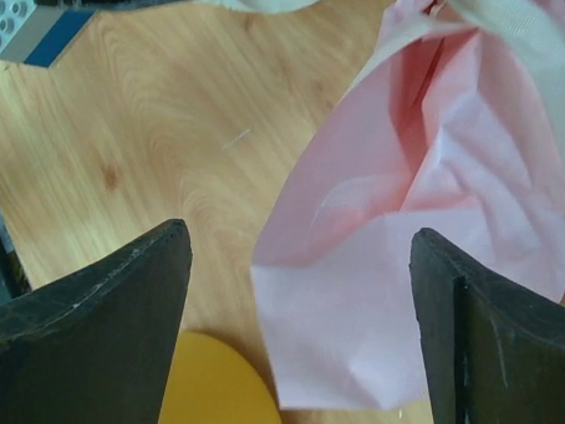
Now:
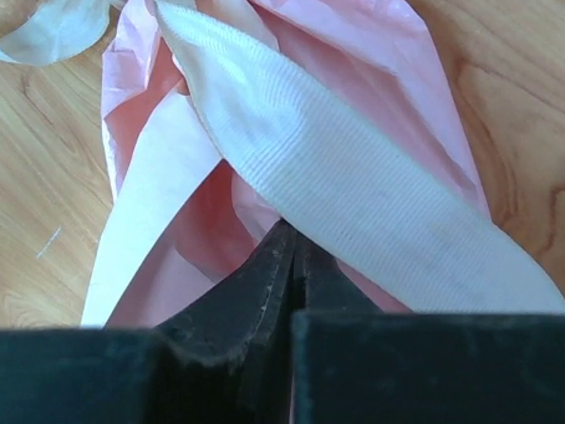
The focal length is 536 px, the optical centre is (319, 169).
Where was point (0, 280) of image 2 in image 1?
[182, 162]
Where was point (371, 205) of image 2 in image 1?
[537, 115]
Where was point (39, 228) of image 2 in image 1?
[230, 127]
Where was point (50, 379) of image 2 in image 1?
on the gripper
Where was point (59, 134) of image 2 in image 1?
[268, 62]
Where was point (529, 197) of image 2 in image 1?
out of view
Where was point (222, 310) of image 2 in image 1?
on the gripper
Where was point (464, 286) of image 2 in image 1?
out of view
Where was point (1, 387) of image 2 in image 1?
on the gripper
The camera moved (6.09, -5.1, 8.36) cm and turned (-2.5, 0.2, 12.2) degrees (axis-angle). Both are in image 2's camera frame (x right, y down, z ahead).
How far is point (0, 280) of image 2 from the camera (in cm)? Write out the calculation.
In image 1: (182, 162)
Lens distortion: small
With the camera's turn undone = (182, 162) rotated by (2.5, -0.2, -12.2) degrees = (179, 168)
Disparity in x = 179 − 0 = 179 px
Pixels from centre = 179 − 319 = -140 px
Depth = (focal length × move right − pixels from centre × move ahead) / disparity = (536 × 6.09 − (-140) × 8.36) / 179 = (3264.24 − (-1170.4)) / 179 = 4434.64 / 179 = 24.8 cm
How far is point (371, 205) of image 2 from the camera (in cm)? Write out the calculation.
In image 1: (537, 115)
Lens distortion: small
With the camera's turn undone = (537, 115) rotated by (2.5, -0.2, -12.2) degrees = (517, 46)
Disparity in y = 46 − 205 = -159 px
Pixels from centre = 46 − 169 = -123 px
Depth = (focal length × move down − pixels from centre × move ahead) / disparity = (536 × (-5.1) − (-123) × 8.36) / (-159) = (-2733.6 − (-1028.28)) / (-159) = -1705.32 / (-159) = 10.7 cm
